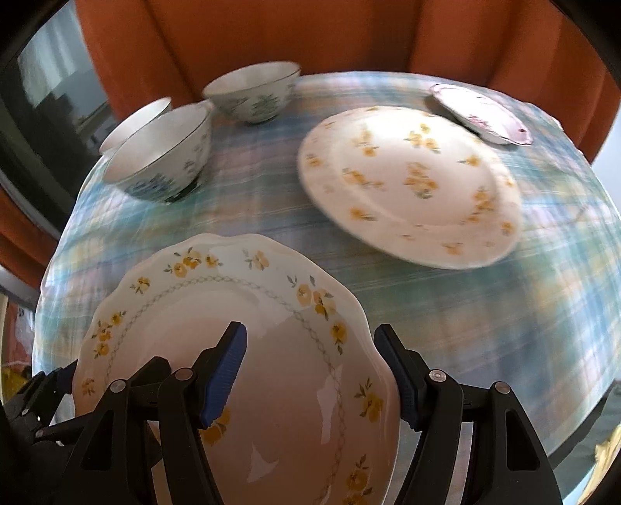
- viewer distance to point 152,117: 25 cm
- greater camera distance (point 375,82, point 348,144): Point 375,82
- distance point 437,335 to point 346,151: 17 cm
